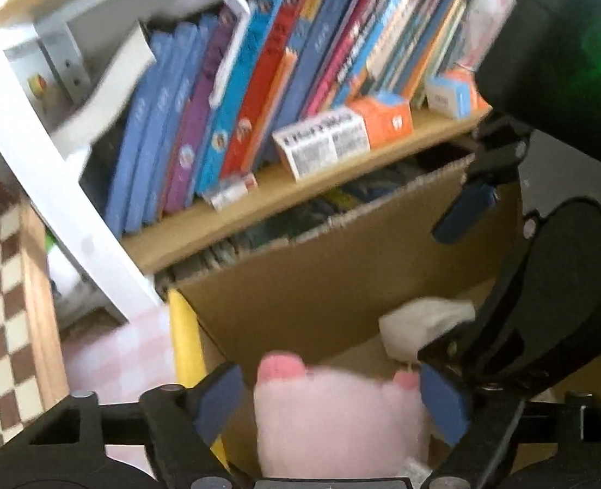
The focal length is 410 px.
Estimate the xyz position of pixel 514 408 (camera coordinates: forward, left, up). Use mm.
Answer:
(80, -50, -38)

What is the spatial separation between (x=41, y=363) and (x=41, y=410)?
0.042 meters

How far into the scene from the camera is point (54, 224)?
0.317 metres

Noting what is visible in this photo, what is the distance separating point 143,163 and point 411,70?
1.060 feet

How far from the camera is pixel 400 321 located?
254 mm

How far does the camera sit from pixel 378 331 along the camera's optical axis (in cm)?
28.9

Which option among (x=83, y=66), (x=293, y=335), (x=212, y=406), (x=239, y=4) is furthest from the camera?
(x=83, y=66)

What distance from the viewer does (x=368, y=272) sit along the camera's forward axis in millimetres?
251

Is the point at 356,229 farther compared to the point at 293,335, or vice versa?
the point at 293,335

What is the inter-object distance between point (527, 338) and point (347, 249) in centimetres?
13.9

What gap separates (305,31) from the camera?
390 millimetres

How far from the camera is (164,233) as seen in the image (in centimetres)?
42.7

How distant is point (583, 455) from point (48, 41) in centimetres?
64.2

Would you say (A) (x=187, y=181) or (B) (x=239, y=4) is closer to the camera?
(B) (x=239, y=4)

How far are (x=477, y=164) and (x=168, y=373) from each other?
11.51 inches

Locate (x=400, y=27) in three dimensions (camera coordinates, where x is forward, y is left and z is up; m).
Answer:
(0.414, -0.110, 0.253)

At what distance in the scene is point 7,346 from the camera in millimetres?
282

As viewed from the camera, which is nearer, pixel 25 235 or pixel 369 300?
pixel 369 300

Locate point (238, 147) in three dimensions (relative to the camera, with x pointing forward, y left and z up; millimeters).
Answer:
(432, 69, 106)

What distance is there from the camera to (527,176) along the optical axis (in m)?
0.133

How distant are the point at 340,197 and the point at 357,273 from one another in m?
0.304

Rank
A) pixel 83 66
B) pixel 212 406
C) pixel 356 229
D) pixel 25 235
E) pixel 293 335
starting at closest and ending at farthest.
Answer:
pixel 212 406, pixel 356 229, pixel 293 335, pixel 25 235, pixel 83 66

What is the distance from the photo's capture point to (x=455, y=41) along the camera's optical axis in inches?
17.30
